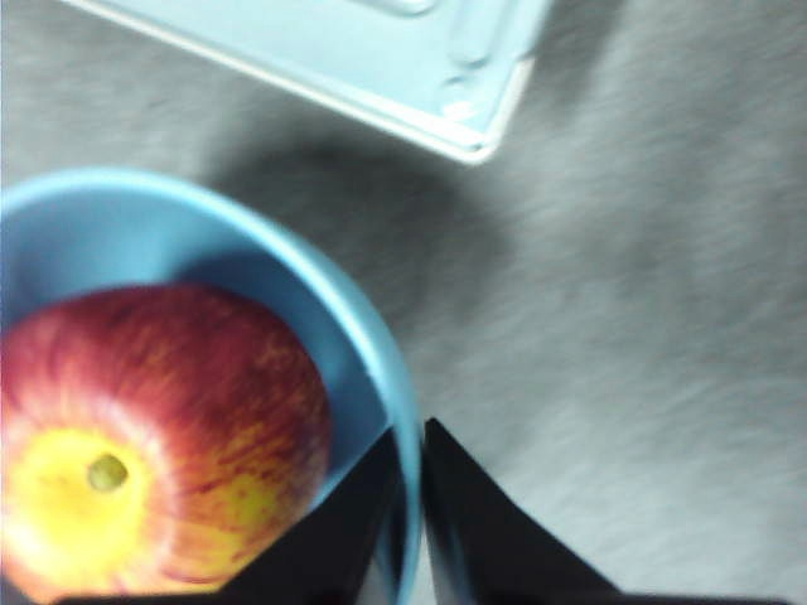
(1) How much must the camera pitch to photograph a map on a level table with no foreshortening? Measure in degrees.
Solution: 16
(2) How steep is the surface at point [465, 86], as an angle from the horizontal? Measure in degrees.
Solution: 1
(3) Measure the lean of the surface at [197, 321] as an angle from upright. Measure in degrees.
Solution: 27
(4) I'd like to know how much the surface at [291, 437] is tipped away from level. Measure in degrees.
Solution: 75
